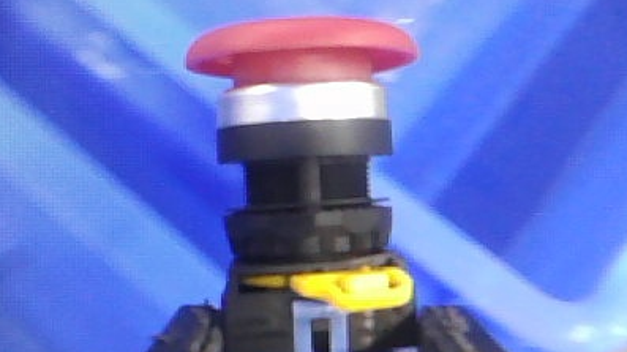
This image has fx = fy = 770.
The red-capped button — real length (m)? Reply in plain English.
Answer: The span of the red-capped button along its longest direction is 0.033 metres.
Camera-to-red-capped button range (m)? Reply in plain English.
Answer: From the lens, the red-capped button is about 0.109 metres away.
